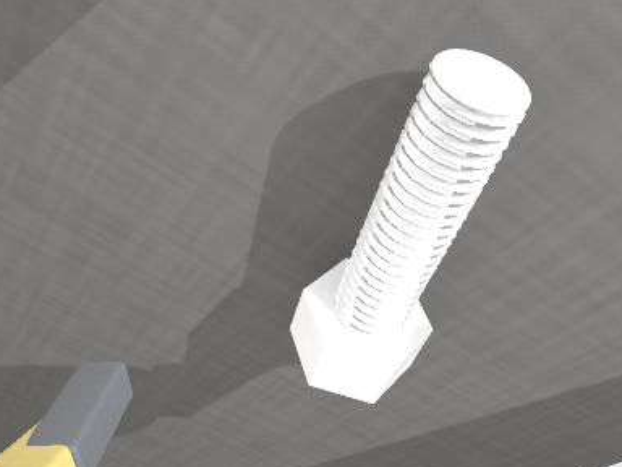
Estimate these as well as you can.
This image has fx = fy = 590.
Is the distance from the camera to the spot at column 75, row 75 smaller than the distance from the camera to the bolt near column 408, row 227? Reply YES or NO.
=> NO
The spot at column 65, row 261 — depth in centimeters? Digits only.
=> 19.3
How far is the spot at column 340, row 214 from where the picture was taken in centimeters? Digits only.
=> 15.5
How far off is the spot at column 585, row 159 from whoever took this picture in centimeters? Digits only.
=> 12.8
Estimate the distance between the camera and the spot at column 580, row 7. In centimeters, please. Digits only.
=> 10.7
Depth-wise, which is further back, the spot at column 251, row 351 or the spot at column 598, row 325?
=> spot at column 251, row 351
